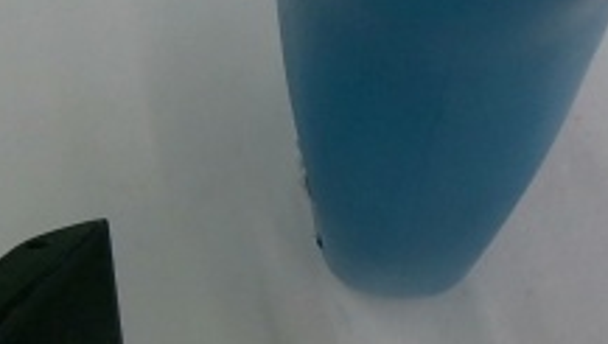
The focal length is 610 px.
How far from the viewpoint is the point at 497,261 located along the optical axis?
0.561ft

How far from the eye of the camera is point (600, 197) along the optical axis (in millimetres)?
175

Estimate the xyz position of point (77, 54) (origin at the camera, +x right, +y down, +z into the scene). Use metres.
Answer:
(-0.075, -0.039, 0.209)

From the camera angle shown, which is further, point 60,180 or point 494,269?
point 60,180

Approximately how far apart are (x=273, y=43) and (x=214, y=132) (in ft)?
0.118

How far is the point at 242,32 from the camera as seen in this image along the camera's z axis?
206 millimetres

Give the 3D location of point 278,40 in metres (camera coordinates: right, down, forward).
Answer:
(-0.008, -0.043, 0.203)

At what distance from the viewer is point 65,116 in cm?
20.1

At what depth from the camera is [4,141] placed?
20.0cm

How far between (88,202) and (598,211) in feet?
0.502

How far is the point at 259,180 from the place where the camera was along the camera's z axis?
187 mm

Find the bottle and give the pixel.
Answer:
(435, 141)

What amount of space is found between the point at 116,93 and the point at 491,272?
130 millimetres

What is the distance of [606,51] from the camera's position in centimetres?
19.1

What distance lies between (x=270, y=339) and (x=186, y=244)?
0.038 m

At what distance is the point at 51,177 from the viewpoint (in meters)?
0.194
